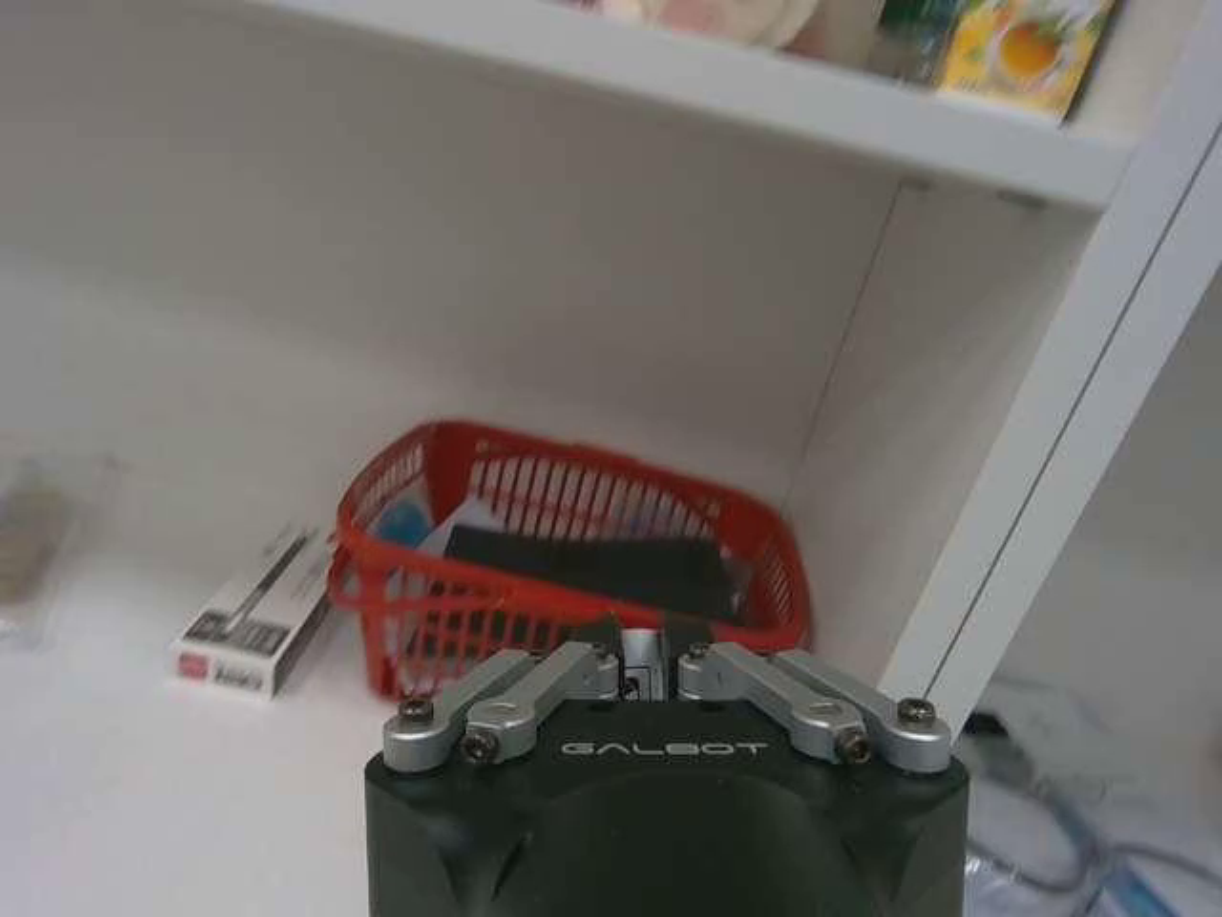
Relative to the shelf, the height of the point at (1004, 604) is 8 inches.
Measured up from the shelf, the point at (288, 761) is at 0 inches.
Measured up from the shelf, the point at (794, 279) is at 10 inches.
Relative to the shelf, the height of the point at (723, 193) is 11 inches.
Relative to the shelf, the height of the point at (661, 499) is 4 inches.
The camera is 13 inches above the shelf.
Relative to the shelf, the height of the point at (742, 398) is 7 inches.
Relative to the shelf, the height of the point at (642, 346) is 7 inches.
